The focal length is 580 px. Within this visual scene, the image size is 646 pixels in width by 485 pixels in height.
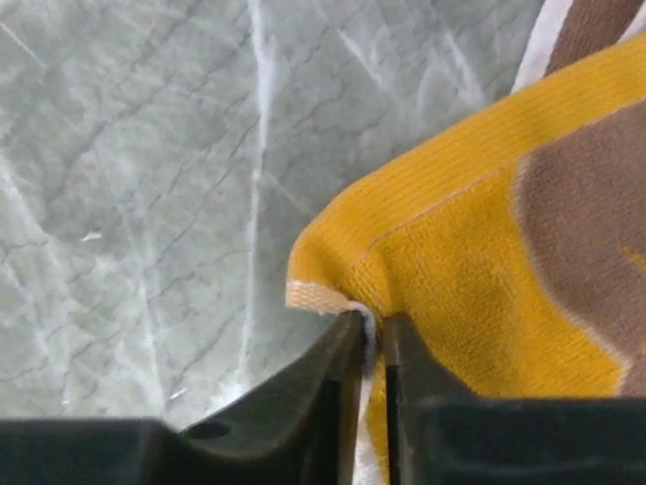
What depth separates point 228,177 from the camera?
0.14 metres

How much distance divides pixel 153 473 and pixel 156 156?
116mm

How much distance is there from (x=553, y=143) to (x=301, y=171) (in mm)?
63

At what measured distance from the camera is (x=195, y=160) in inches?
5.63

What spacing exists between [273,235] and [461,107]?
5.7cm

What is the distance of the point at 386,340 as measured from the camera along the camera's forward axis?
12.6 cm

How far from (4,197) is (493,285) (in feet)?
0.39

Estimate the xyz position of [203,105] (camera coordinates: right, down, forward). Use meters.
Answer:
(-0.028, -0.032, 0.140)

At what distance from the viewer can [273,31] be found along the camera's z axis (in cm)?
13.7

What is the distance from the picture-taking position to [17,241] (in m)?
0.15

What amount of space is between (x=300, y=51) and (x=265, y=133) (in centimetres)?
2.1

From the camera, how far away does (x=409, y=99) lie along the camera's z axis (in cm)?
14.1

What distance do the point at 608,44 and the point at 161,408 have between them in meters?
0.15

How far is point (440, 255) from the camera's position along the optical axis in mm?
141

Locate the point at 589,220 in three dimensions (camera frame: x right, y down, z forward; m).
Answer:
(0.067, -0.006, 0.139)

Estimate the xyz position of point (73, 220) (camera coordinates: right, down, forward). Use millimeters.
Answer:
(-59, -5, 146)

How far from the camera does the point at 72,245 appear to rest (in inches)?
5.78

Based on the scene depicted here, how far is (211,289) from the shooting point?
150 mm
